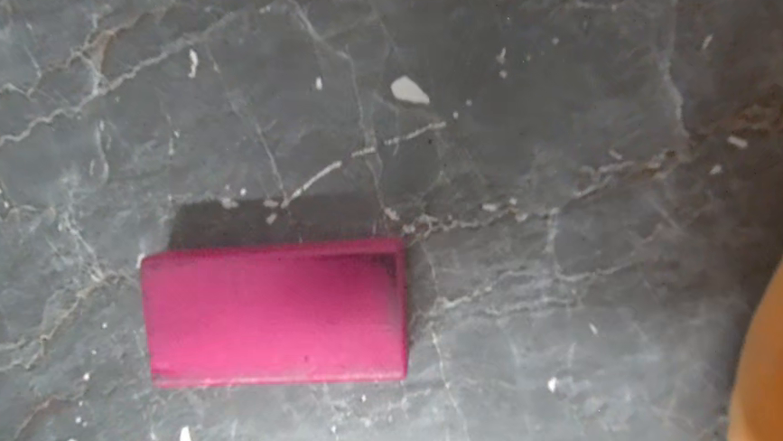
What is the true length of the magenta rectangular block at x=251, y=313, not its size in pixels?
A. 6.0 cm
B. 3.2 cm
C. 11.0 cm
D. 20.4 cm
A. 6.0 cm
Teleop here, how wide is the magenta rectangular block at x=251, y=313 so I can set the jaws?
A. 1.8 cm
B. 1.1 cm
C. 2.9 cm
C. 2.9 cm
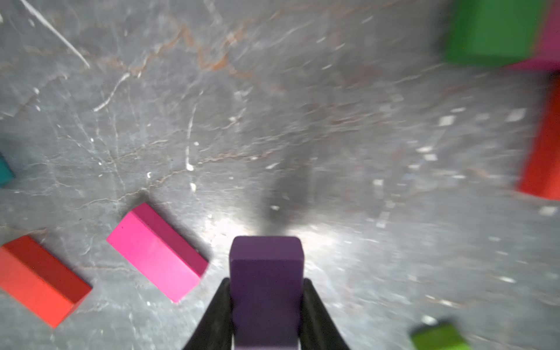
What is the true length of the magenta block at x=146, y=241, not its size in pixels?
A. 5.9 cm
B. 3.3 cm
A. 5.9 cm
